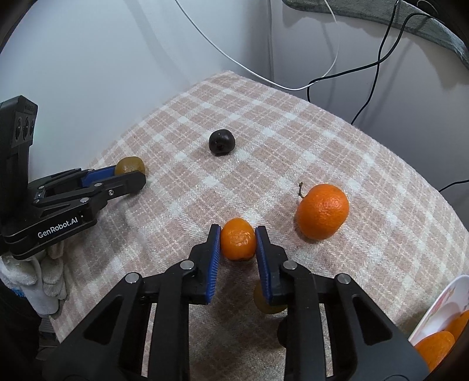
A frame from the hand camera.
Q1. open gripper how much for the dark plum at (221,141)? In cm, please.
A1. Around 2.4 centimetres across.

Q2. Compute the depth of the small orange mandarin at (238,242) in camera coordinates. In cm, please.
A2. 10.6 centimetres or so.

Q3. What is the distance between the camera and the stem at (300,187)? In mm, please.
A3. The stem at (300,187) sits about 139 millimetres away.

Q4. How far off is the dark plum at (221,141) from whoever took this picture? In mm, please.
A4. I'd estimate 156 millimetres.

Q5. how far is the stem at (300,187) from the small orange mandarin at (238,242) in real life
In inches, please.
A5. approx 2.7 inches

